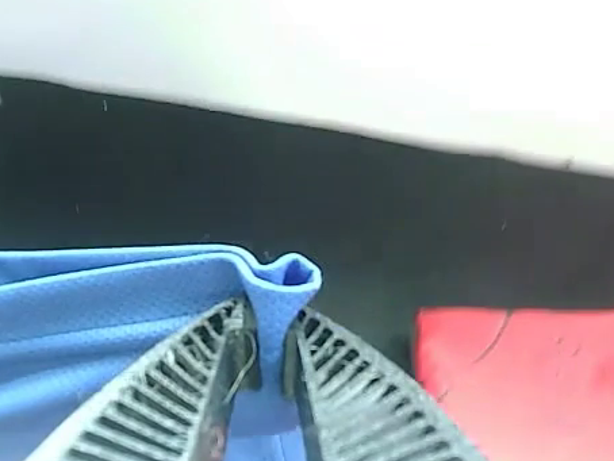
From where the picture was taken, pixel x=106, y=30 is about 431 millimetres away.
From where the picture was taken, pixel x=25, y=160 is about 414 millimetres away.
From where the picture was taken, pixel x=87, y=216 is about 394 millimetres away.
From where the picture was taken, pixel x=116, y=398 is about 95 millimetres away.
From where the picture was taken, pixel x=310, y=254 is about 387 millimetres away.
From where the picture was taken, pixel x=567, y=314 is about 351 millimetres away.
Seen from the camera, pixel x=291, y=218 lies at a depth of 399 millimetres.
Measured in 3D, the distance from pixel x=310, y=254 to pixel x=567, y=314 is 151 millimetres.
